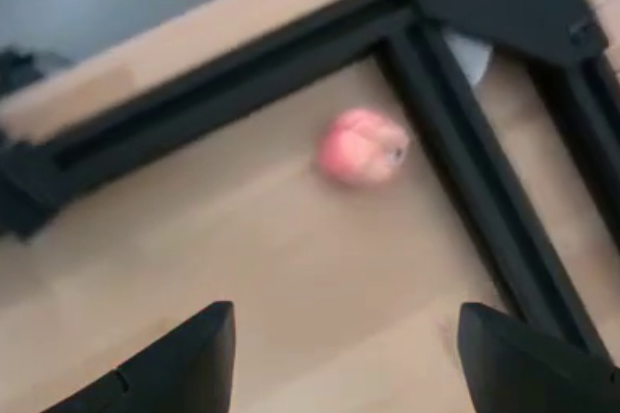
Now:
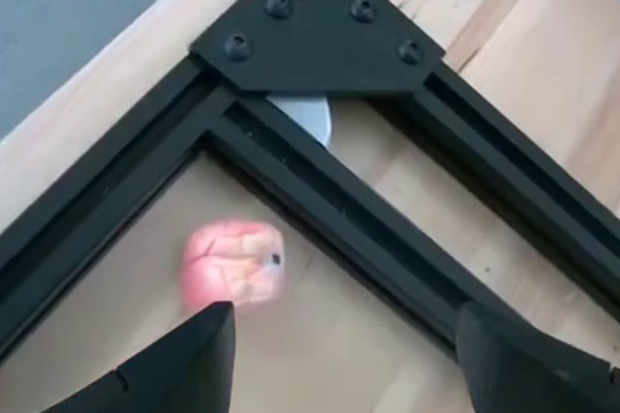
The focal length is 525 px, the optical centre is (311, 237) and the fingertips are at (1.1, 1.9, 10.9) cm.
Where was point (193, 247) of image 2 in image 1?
[341, 119]
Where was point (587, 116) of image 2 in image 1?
out of view
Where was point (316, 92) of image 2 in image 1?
[485, 39]
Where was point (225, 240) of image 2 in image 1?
[366, 123]
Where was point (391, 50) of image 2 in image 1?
[563, 26]
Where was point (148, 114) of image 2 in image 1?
[347, 7]
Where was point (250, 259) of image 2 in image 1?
[379, 145]
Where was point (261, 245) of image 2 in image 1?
[392, 139]
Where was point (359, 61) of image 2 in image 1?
[531, 26]
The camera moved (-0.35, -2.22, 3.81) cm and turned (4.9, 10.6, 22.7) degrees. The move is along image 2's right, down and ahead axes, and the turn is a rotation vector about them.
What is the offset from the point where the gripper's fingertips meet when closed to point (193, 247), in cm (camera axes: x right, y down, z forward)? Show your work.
Match in image 1: (341, 119)
Lens distortion: small
Without the rotation = (341, 119) rotated by (-4.9, -10.6, -22.7) degrees = (207, 180)
Disparity in y = 180 − 247 = -67 px
Pixels from centre = 180 − 237 = -57 px
Depth = (focal length × move down − pixels from centre × move ahead) ÷ disparity = (525 × (-2.22) − (-57) × 3.81) ÷ (-67) = (-1165.5 − (-217.17)) ÷ (-67) = -948.33 ÷ (-67) = 14.2 cm
Right of the camera = (x − centre x) × depth ÷ focal length = (193 − 311) × 14.2 ÷ 525 = -3.2 cm
Down from the camera = (y − centre y) × depth ÷ focal length = (247 − 237) × 14.2 ÷ 525 = 0.3 cm
Offset = (right, down, depth) − fingertips = (-3.2, 0.3, 14.2) − (1.1, 1.9, 10.9) = (-4.3, -1.6, 3.3) cm
Between the fingers? no
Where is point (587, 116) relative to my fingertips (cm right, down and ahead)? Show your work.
Match in image 1: out of view, so can't triangulate
Depth by eye ≈ 21.7 cm
Right of the camera = (x − centre x) × depth ÷ focal length = (587 − 311) × 21.7 ÷ 525 = 11.4 cm
Down from the camera = (y − centre y) × depth ÷ focal length = (116 − 237) × 21.7 ÷ 525 = -5.0 cm
Offset = (right, down, depth) − fingertips = (11.4, -5.0, 21.7) − (1.1, 1.9, 10.9) = (10.3, -6.9, 10.8) cm
Between the fingers? no
